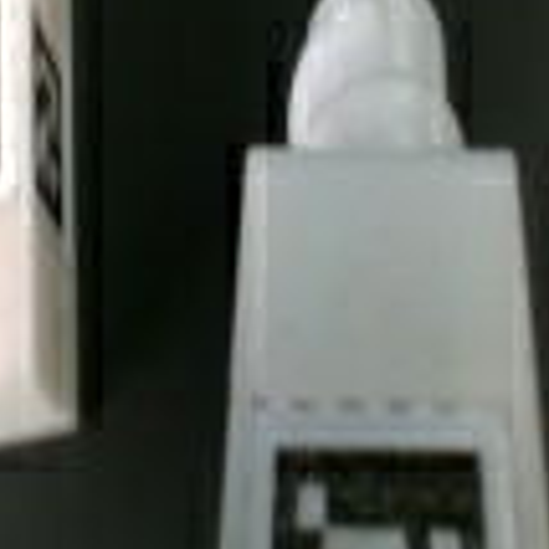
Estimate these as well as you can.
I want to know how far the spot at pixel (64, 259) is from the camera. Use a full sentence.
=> From the viewpoint of this photo, the spot at pixel (64, 259) is 157 mm away.
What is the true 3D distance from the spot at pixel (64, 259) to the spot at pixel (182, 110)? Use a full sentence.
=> Taking depth into account, the spot at pixel (64, 259) and the spot at pixel (182, 110) are 30 mm apart.
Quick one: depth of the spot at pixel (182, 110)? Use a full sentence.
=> The camera sees the spot at pixel (182, 110) at a depth of 169 mm.
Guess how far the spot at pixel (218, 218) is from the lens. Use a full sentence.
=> Seen from the camera, the spot at pixel (218, 218) lies at a depth of 166 mm.
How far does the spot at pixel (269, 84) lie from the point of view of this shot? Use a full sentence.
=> In camera coordinates, the spot at pixel (269, 84) has a depth of 169 mm.
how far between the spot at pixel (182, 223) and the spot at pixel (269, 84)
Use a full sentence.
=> The spot at pixel (269, 84) lies at a distance from the spot at pixel (182, 223) of about 24 mm.
